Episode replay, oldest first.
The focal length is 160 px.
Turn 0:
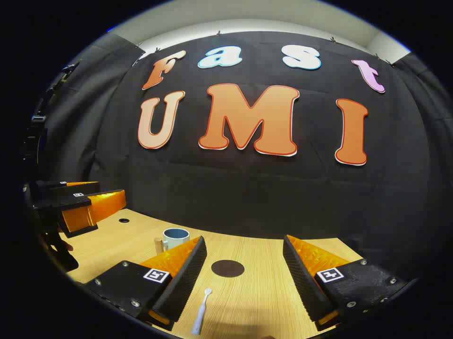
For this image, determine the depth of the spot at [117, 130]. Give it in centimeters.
70.0
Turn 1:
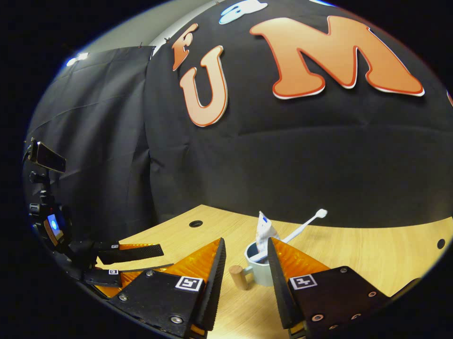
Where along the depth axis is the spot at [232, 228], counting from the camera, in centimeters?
46.7
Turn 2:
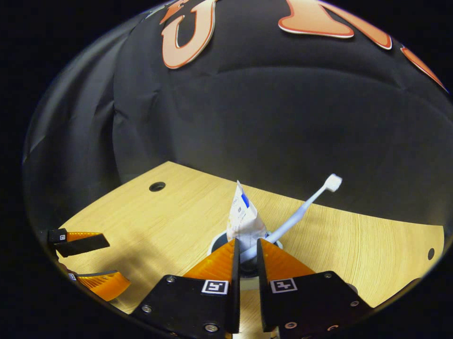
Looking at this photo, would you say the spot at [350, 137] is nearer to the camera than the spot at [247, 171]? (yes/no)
yes
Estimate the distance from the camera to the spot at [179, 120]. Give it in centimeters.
42.1
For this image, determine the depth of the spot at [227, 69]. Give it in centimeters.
23.8
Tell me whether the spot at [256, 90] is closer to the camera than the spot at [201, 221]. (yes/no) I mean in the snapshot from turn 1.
yes
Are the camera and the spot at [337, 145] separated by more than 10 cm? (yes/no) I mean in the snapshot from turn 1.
yes
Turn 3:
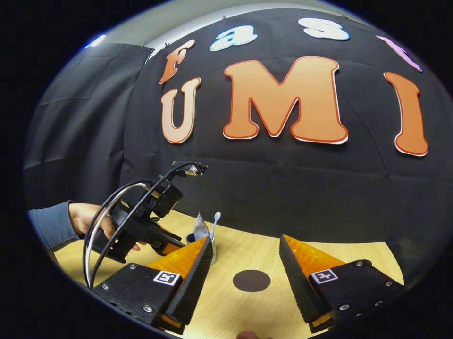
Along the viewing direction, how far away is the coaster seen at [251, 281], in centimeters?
26.6
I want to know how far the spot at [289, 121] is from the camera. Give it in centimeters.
35.3
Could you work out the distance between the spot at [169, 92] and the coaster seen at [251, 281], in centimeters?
87.4
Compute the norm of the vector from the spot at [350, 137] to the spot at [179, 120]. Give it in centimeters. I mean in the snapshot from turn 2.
42.9
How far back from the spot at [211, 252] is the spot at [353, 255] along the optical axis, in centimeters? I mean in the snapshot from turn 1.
6.6
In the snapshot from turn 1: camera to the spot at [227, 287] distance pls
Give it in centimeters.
23.3
